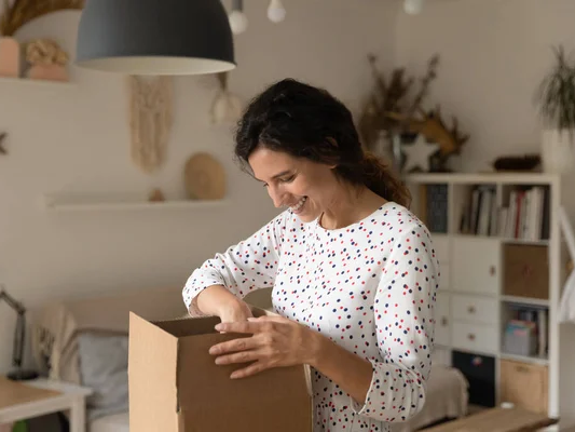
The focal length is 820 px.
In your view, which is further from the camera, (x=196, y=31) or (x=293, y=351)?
(x=196, y=31)

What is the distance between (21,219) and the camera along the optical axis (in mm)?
3356

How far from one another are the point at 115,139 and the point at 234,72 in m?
0.78

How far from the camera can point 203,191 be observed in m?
4.03

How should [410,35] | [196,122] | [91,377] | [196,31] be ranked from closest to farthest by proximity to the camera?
1. [196,31]
2. [91,377]
3. [196,122]
4. [410,35]

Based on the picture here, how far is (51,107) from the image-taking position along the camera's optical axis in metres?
3.44

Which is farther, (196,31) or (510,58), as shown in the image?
(510,58)

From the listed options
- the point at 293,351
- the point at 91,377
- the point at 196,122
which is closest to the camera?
the point at 293,351

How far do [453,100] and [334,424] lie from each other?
3742 millimetres

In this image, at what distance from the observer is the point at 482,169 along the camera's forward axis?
474 cm

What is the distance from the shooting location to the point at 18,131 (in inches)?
132

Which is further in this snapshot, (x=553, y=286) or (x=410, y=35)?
(x=410, y=35)

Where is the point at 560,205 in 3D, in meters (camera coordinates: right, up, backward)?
(1.34, 0.05, -4.05)

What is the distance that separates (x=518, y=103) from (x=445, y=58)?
0.56 m

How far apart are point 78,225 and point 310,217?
7.50ft

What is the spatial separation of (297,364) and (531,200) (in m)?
3.24

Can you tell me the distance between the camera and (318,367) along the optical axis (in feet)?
4.04

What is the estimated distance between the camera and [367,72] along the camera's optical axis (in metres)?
4.92

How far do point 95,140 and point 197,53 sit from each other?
7.06ft

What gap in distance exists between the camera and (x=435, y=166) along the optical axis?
4.72 metres

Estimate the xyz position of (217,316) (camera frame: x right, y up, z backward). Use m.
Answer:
(-0.12, -0.17, -1.41)

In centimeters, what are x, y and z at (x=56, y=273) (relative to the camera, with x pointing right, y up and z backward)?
(-99, -25, -350)

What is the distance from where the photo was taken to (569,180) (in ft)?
13.5
